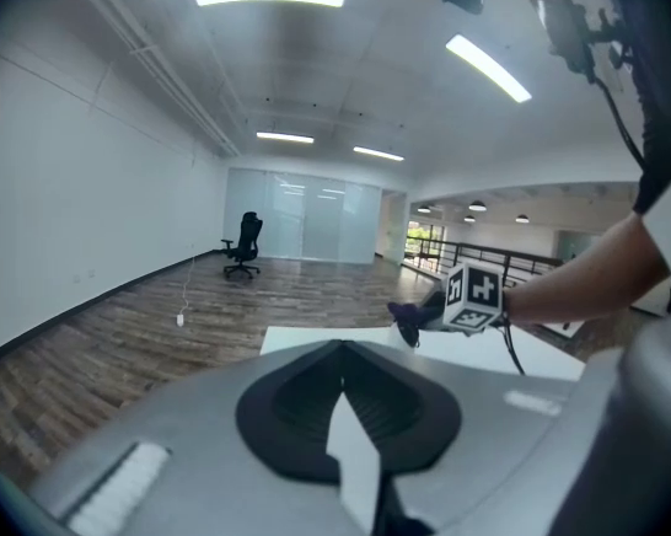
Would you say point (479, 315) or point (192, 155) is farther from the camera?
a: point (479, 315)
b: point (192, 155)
b
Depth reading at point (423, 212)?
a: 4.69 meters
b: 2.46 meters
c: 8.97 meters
a
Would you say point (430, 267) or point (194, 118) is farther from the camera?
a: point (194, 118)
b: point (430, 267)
b
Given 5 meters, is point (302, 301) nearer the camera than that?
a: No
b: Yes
b
